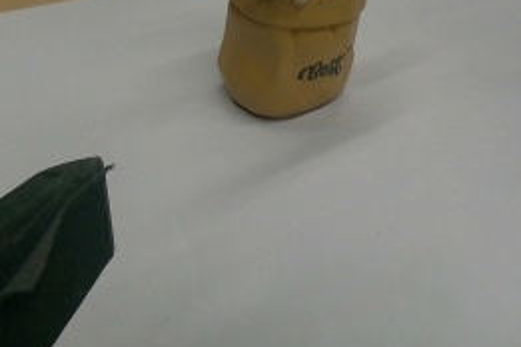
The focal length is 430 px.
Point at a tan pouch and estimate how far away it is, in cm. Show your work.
Pixel: (286, 46)
Edge pixels: (227, 25), (351, 44)
Size in pixels = √((351 - 227)² + (44 - 25)²) = 125 px
Physical size ≈ 7.2 cm
Depth = focal length · physical size / size in pixels = 430 · 7.2 / 125 = 24.8 cm
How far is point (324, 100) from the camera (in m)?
0.27
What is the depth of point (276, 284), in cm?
18.1
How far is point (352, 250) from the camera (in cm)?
19.6
